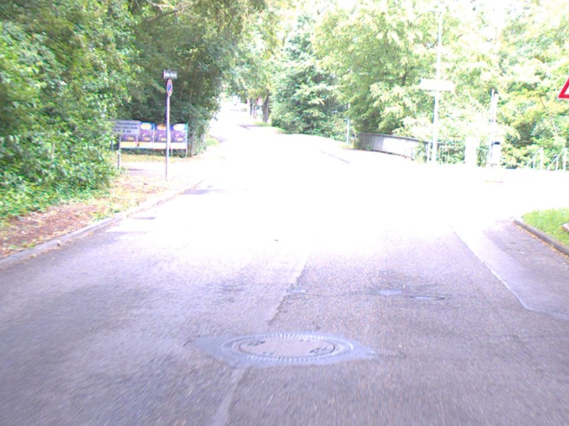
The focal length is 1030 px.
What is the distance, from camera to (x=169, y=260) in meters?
12.7

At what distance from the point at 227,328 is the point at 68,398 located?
6.83 ft

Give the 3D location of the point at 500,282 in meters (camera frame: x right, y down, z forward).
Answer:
(2.35, 0.73, 11.11)

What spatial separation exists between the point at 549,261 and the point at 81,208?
914 cm

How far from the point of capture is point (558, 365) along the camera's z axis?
7073 mm

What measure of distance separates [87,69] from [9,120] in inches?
129

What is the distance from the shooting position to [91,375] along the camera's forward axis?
6731 millimetres

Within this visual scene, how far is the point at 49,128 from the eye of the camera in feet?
63.5

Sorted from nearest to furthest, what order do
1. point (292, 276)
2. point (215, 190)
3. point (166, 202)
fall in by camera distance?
point (292, 276) < point (166, 202) < point (215, 190)

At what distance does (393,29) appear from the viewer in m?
55.3

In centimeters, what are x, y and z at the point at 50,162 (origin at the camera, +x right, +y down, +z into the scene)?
(-409, -87, 1886)

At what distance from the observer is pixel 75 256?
1326cm

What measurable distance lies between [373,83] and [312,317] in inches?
2015

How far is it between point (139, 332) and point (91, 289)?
2478 mm

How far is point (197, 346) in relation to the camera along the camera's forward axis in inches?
298

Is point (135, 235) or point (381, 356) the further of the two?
point (135, 235)

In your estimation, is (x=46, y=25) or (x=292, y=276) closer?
(x=292, y=276)

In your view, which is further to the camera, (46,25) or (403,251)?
(46,25)

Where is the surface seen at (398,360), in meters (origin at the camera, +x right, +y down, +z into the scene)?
(0.78, 0.97, 7.08)

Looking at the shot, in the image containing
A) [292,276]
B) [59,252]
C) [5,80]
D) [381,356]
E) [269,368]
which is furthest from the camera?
[5,80]

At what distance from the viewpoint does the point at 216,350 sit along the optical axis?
7.43 meters

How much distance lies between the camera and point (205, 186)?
95.0 feet

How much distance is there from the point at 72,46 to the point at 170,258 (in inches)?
312
